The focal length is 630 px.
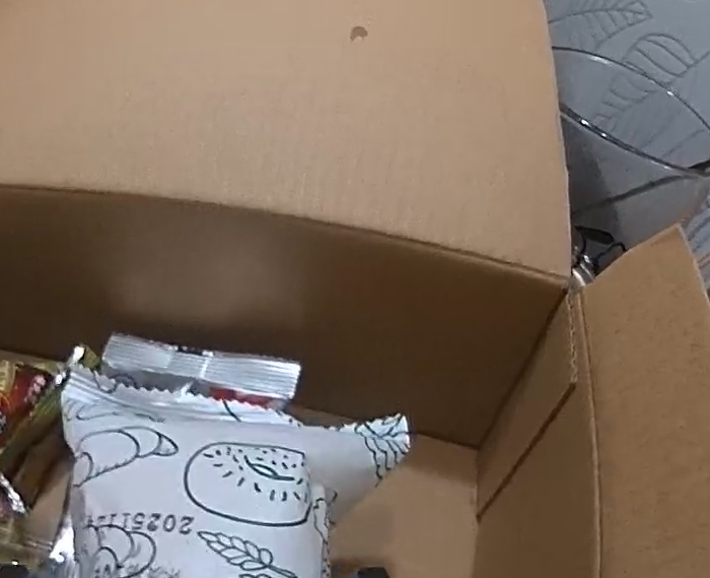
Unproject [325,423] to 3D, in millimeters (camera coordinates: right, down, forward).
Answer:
(-10, 47, 218)

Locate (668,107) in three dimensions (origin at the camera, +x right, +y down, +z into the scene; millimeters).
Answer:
(136, -81, 235)

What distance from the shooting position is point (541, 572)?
5.45 inches

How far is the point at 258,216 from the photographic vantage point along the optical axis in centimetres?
16.9

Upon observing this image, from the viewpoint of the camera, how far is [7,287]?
0.636ft

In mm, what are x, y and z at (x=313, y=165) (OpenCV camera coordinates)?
(-11, -35, 176)

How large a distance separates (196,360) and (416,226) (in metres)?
0.081

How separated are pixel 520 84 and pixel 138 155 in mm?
126

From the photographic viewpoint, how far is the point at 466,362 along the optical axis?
19.3 centimetres

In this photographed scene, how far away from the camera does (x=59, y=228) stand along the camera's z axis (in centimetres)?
17.7

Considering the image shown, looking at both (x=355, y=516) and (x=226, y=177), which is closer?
(x=226, y=177)

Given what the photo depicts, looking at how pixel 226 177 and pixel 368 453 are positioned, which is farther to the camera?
pixel 226 177

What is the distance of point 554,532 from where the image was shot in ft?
0.454

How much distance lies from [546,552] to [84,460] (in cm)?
11.2

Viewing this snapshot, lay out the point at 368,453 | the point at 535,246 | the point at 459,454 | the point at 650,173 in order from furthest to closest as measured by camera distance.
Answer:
the point at 459,454, the point at 650,173, the point at 535,246, the point at 368,453

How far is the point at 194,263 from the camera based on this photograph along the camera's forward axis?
18.2 centimetres

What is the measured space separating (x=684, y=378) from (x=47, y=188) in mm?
173

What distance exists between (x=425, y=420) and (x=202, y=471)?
11.5 cm

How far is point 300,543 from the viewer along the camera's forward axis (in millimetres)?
109

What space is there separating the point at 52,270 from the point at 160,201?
0.052 meters

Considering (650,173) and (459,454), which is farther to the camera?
(459,454)

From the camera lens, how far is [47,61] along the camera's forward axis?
194 millimetres

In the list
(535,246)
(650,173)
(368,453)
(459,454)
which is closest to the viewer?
(368,453)
